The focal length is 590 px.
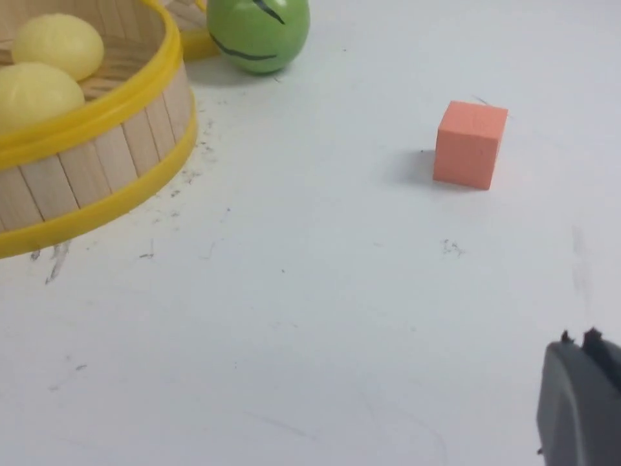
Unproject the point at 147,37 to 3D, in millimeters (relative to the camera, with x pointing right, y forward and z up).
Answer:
(-110, 412, 133)

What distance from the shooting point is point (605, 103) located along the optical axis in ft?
1.327

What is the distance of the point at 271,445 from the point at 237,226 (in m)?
0.129

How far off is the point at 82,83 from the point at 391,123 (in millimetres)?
201

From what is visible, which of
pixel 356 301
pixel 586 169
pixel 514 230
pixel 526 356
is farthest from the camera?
pixel 586 169

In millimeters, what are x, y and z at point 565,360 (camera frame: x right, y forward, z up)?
(42, 94, -21)

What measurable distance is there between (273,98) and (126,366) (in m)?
0.225

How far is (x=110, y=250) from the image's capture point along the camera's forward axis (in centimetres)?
32.0

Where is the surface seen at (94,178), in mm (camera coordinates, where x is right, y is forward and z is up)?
(-114, 322, 29)

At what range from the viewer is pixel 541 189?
1.122 feet

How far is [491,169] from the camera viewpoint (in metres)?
0.334

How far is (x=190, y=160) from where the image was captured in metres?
0.376

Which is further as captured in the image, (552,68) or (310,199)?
(552,68)

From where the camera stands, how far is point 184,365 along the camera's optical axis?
0.267m

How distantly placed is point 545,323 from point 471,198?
0.302 ft

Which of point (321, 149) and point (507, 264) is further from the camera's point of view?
point (321, 149)

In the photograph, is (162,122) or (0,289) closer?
(0,289)

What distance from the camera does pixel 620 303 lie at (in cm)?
28.1

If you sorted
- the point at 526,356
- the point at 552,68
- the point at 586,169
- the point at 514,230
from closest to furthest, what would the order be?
the point at 526,356, the point at 514,230, the point at 586,169, the point at 552,68

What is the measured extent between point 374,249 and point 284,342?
7.4cm

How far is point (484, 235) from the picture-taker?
0.317 metres

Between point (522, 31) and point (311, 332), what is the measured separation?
34.5 cm

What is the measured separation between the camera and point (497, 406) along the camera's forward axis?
0.246 metres
